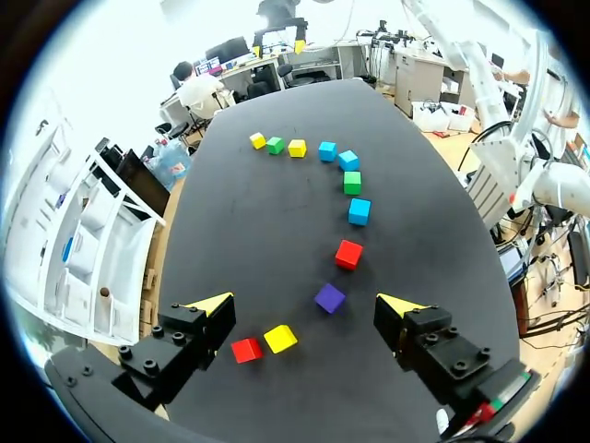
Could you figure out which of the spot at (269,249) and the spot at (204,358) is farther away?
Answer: spot at (269,249)
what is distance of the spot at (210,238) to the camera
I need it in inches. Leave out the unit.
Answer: 14.1
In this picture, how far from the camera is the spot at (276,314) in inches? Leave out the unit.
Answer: 10.4
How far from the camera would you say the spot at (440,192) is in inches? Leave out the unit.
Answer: 12.4
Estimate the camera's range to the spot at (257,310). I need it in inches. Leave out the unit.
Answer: 10.7
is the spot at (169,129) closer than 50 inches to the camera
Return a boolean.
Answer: false
